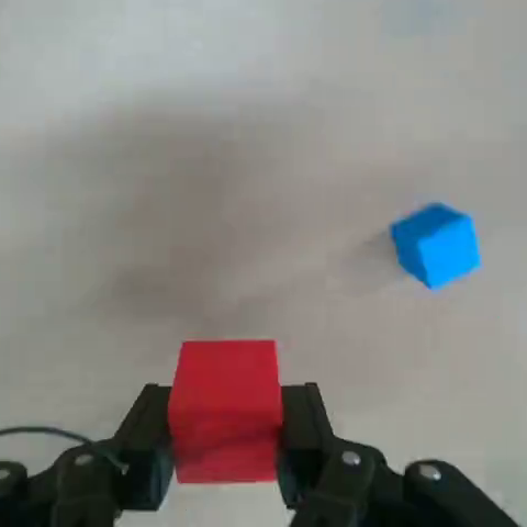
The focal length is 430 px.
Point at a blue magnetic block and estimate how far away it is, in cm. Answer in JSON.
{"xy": [437, 245], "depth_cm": 24.5}
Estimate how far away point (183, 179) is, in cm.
23.7
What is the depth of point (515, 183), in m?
0.283
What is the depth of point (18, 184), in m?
0.221
